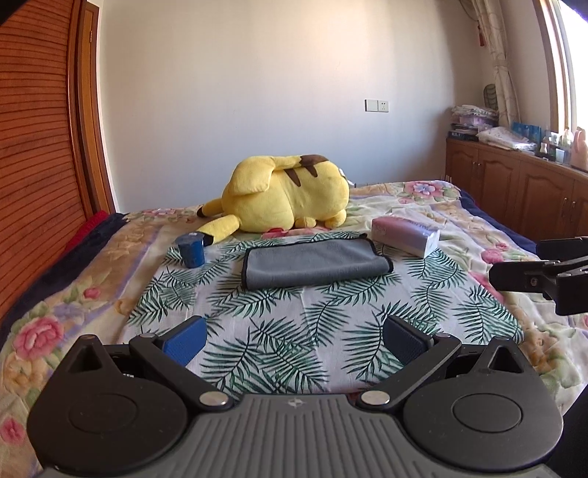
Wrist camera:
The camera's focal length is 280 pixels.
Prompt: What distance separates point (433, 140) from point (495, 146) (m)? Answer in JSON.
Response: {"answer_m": 0.54}

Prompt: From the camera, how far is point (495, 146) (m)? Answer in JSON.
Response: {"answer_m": 1.22}

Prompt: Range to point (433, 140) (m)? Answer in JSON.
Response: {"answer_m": 1.70}

